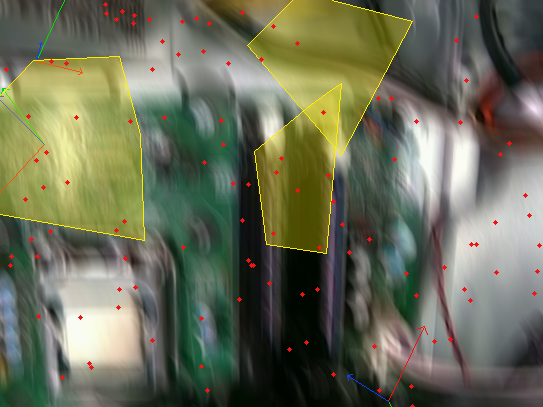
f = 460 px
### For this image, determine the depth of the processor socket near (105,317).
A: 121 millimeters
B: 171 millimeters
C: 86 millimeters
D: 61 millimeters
B

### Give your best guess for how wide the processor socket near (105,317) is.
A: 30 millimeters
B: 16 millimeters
A

